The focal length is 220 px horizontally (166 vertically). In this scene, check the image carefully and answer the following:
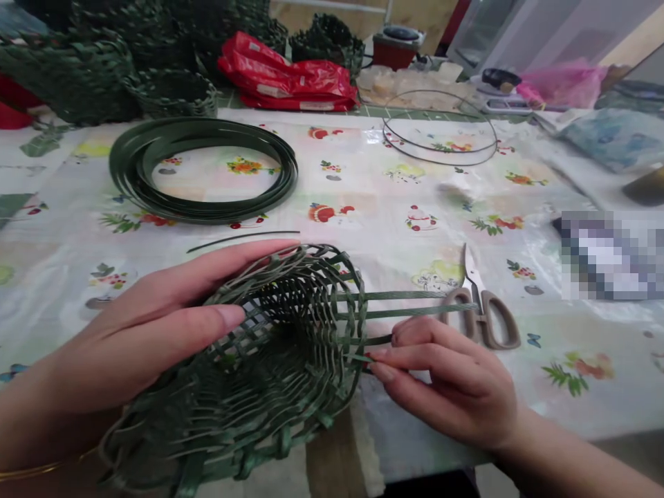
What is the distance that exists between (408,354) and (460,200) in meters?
0.339

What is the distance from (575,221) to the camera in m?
0.324

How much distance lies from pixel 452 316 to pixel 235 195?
355 mm

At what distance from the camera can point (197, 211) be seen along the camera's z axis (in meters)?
0.289

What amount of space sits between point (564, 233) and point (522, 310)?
0.655 feet

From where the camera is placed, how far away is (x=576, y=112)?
0.503 meters

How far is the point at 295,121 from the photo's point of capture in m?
0.434

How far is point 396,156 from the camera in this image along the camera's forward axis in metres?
0.405

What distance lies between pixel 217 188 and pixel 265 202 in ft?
0.277

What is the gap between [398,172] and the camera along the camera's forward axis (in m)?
0.381

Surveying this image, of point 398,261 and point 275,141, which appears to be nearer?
point 398,261

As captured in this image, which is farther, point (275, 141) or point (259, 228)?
point (275, 141)

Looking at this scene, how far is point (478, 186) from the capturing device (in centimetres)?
33.7

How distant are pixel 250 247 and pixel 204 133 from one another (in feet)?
1.099

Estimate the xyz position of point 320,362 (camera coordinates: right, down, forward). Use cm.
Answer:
(-0.8, 11.3, 16.3)

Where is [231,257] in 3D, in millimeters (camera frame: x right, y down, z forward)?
(-53, 6, 118)

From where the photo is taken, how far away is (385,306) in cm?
24.7

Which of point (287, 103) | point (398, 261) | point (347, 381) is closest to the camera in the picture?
point (347, 381)

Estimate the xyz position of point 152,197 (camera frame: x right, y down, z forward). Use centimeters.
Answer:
(-23.1, -8.8, 28.7)

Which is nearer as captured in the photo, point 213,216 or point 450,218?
point 213,216

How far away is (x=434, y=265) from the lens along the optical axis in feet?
0.923

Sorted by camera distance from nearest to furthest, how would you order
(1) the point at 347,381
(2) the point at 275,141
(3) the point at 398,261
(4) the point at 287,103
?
(1) the point at 347,381 < (3) the point at 398,261 < (2) the point at 275,141 < (4) the point at 287,103

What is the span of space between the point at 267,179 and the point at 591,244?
0.513 m
